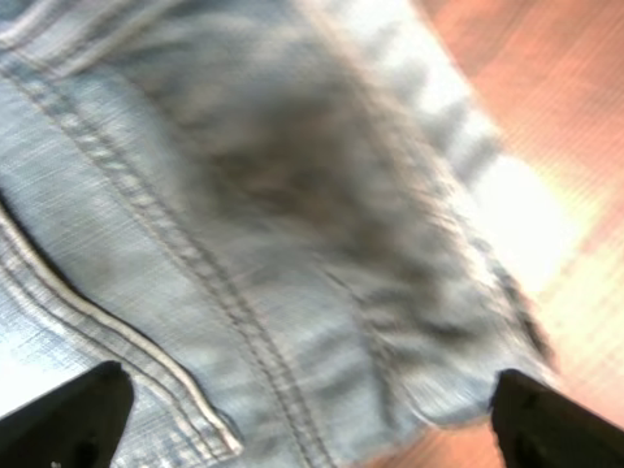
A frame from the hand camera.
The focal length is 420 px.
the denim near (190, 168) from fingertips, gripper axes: 0.044 m to the left / 0.027 m up / 0.078 m forward
